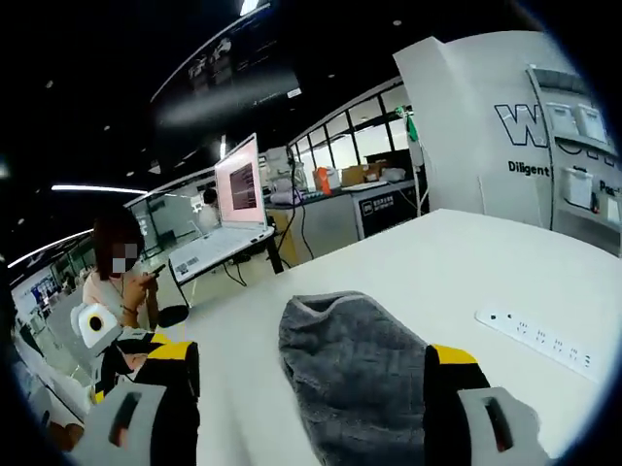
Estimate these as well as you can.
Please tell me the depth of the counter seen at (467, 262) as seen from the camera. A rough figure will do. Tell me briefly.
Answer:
Approximately 39 centimetres.
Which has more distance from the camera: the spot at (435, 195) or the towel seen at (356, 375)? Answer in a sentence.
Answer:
The spot at (435, 195) is more distant.
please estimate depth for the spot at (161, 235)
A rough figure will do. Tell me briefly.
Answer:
Roughly 483 centimetres from the viewpoint.
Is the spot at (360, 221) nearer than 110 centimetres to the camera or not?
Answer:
no
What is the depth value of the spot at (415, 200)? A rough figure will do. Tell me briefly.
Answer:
About 223 centimetres from the camera.
